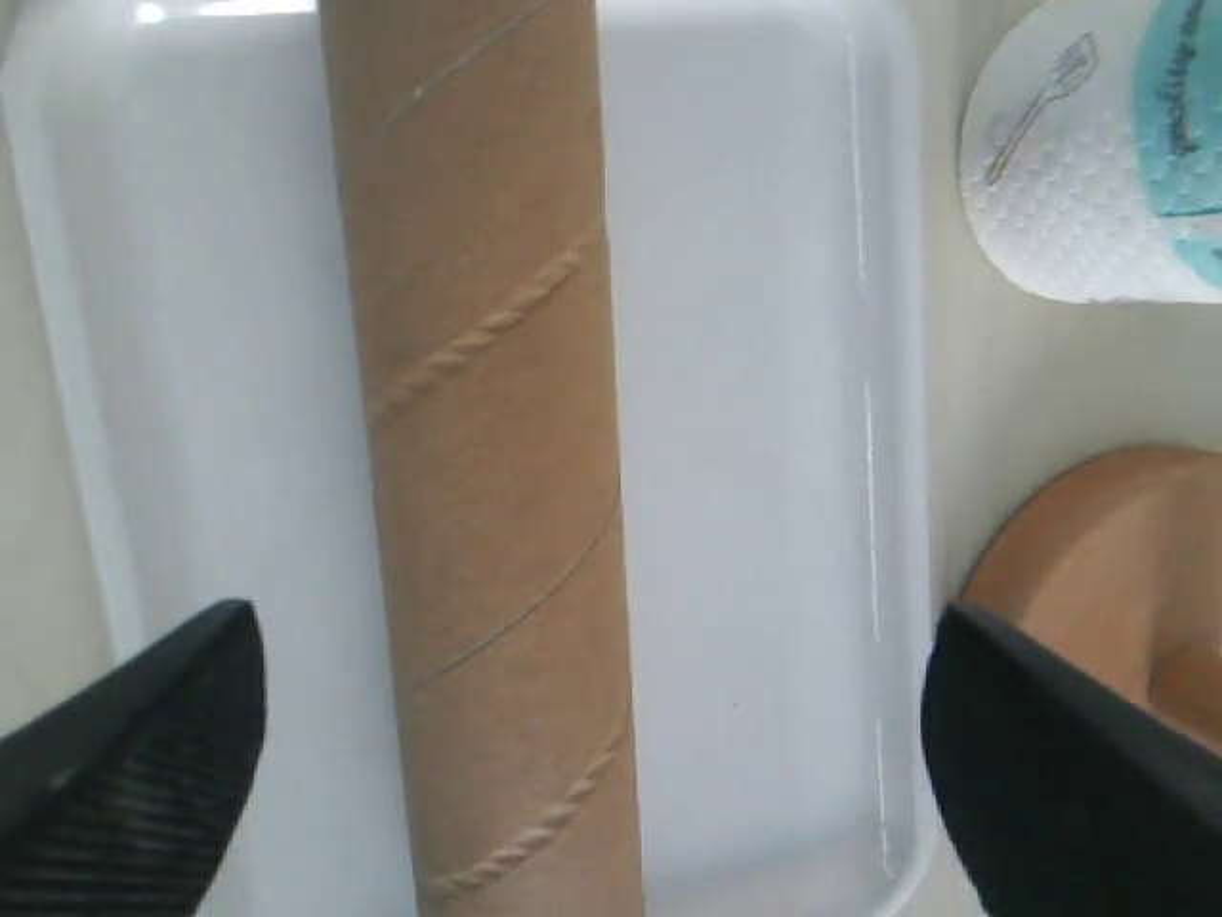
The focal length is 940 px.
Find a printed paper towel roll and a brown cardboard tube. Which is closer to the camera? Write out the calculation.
Printed paper towel roll: at (1098, 155), depth ≈ 19.8 cm
Brown cardboard tube: at (487, 440), depth ≈ 16.4 cm
Depths: 16.4 < 19.8
Closer to the camera: brown cardboard tube
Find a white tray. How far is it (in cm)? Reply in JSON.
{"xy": [764, 383], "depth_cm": 24.1}
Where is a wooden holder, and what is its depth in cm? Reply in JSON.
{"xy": [1108, 575], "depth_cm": 25.2}
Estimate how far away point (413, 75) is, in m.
0.155
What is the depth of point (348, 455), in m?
0.217
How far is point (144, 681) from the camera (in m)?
0.092
